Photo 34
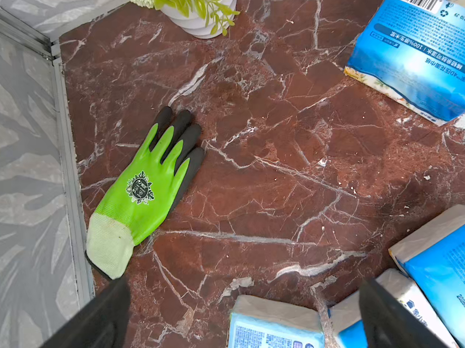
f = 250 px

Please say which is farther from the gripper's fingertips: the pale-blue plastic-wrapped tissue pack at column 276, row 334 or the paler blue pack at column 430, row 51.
The paler blue pack.

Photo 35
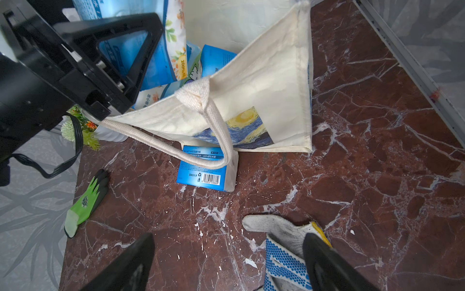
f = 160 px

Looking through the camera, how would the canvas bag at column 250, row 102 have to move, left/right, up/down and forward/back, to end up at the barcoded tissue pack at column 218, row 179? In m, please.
Left 0.047 m; down 0.117 m; forward 0.150 m.

